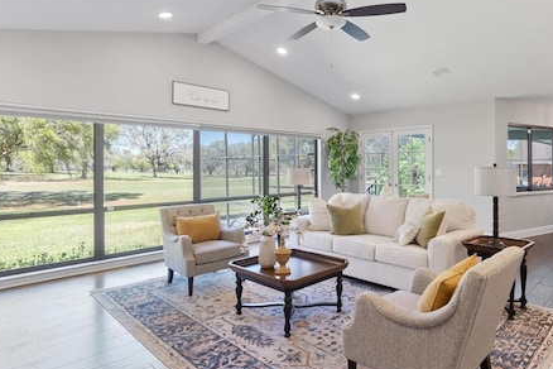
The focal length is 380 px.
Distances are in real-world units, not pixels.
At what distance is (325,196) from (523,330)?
517cm

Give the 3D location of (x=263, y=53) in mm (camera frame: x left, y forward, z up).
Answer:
(190, 6145, 2124)

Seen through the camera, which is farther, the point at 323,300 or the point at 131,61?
the point at 131,61

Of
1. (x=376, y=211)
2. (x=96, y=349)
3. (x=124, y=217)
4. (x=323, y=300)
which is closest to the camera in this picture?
(x=96, y=349)

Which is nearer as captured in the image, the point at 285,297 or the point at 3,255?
the point at 285,297

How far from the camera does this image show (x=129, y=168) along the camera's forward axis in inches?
227

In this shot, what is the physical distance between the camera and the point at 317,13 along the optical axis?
325cm

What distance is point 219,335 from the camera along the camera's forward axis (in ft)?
10.4

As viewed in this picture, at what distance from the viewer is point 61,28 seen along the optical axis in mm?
4600

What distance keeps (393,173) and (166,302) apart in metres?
5.17

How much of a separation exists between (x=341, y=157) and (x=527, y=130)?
3612 mm

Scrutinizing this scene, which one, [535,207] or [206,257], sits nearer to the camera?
[206,257]

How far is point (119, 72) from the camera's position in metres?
5.17

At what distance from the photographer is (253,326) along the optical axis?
10.9 ft

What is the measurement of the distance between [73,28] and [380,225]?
4.26 m

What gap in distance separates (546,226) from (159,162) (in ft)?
23.4

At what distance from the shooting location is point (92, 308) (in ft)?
12.9

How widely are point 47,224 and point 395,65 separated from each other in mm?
5234

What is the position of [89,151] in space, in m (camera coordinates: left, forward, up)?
(2.50, 5.50, 0.47)

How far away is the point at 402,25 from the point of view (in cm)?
458

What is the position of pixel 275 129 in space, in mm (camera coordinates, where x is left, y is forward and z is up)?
(-18, 6882, 1003)

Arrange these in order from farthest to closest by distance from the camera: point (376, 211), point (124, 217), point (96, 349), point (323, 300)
point (124, 217), point (376, 211), point (323, 300), point (96, 349)

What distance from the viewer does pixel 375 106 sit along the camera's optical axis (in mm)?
7426
